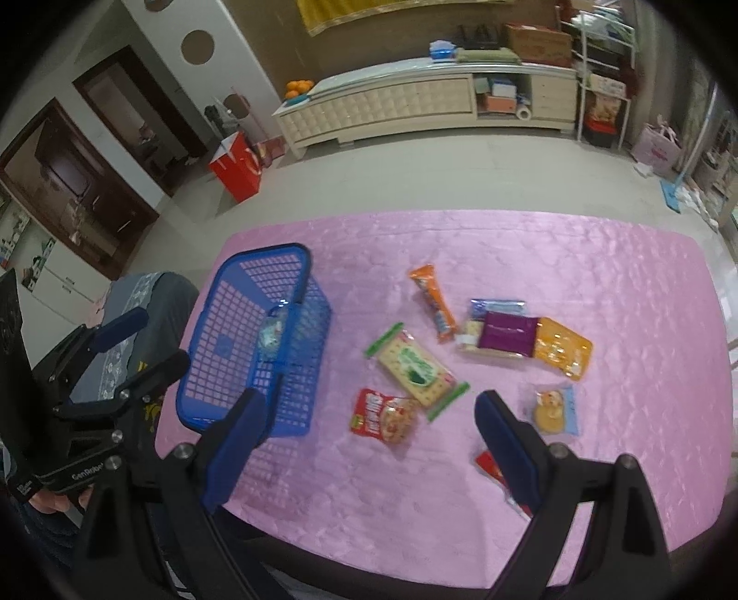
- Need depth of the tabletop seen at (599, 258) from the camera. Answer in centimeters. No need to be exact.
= 34
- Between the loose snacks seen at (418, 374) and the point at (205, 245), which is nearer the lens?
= loose snacks seen at (418, 374)
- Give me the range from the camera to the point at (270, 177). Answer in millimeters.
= 1623
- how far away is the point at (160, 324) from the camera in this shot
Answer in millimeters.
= 690
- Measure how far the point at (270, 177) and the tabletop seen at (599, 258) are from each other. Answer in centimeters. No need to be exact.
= 183
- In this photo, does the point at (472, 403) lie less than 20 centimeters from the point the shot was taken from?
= Nope.
